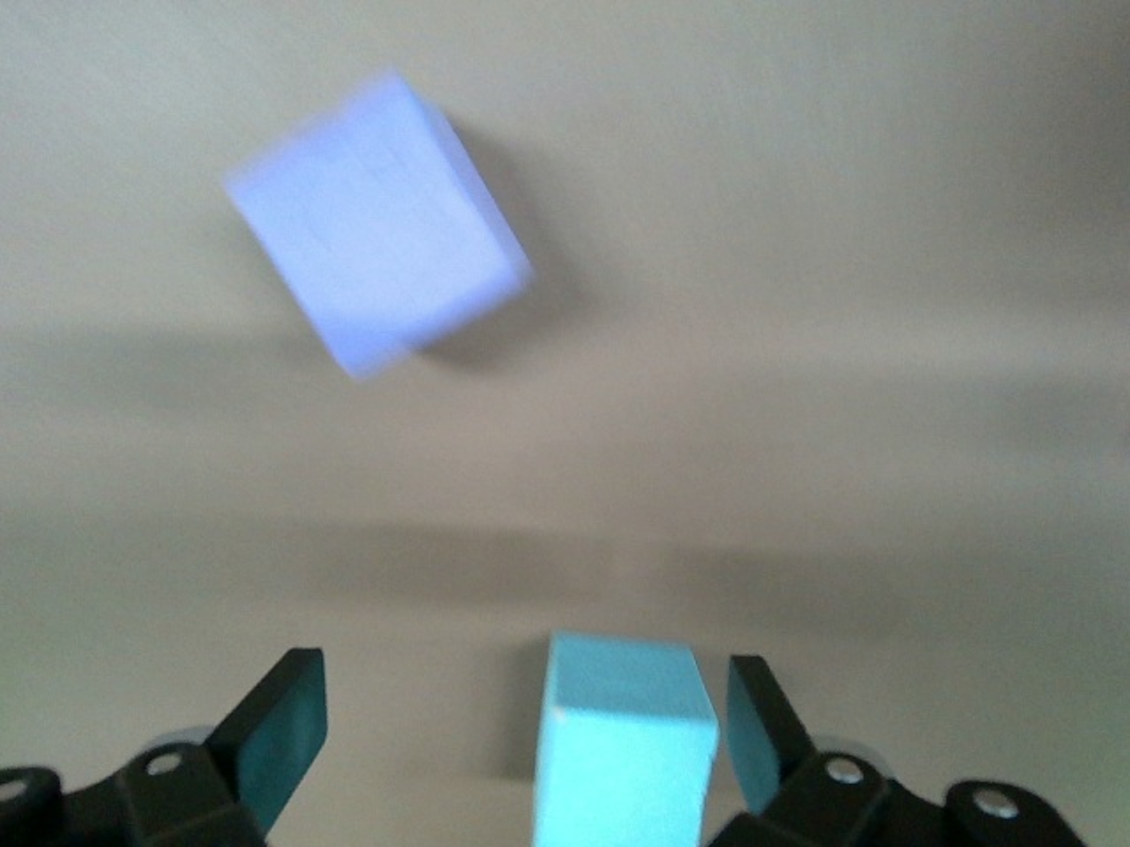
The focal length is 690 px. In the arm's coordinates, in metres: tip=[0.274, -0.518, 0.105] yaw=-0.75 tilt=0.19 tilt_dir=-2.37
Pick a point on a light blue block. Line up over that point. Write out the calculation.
Light blue block: at (627, 743)
Where the gripper would land: (546, 509)
Offset right in the image ≈ 0.029 m
Offset up in the image ≈ -0.063 m
Image right, in the arm's axes = (cos(yaw), sin(yaw)) = (cos(-0.75), sin(-0.75)) = (0.732, -0.682)
Image up, in the arm's axes = (-sin(yaw), cos(yaw)) = (0.682, 0.732)
Move = offset right * image right + offset up * image up = 0.029 * (0.732, -0.682) + (-0.063) * (0.682, 0.732) = (-0.022, -0.066) m
Target = tip + move = (0.274, -0.518) + (-0.022, -0.066) = (0.252, -0.584) m
Length of the move = sqrt((-0.022)^2 + (-0.066)^2) = 0.070 m
Lined up already (within 0.02 m)? 0.070 >= 0.02, so no
